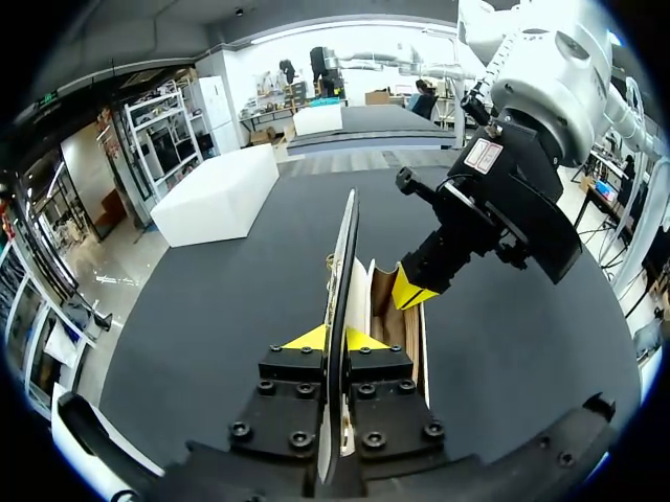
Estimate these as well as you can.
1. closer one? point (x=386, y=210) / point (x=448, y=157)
point (x=386, y=210)
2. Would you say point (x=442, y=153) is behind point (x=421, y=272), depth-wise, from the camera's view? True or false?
true
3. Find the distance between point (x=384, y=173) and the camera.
roughly 73.0 centimeters
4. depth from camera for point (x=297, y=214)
roughly 60.3 centimeters
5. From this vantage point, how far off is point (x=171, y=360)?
roughly 30.4 centimeters
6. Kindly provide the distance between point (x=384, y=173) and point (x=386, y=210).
roughly 24.2 centimeters
